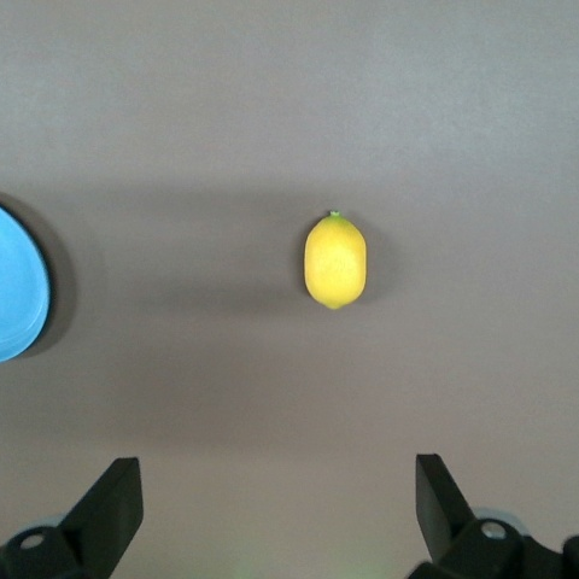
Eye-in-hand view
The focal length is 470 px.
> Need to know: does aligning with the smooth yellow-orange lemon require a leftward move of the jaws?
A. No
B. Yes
A.
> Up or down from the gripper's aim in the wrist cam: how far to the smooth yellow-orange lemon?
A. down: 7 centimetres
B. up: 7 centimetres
B.
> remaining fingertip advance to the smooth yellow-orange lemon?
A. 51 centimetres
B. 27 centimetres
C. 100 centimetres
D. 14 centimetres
B.
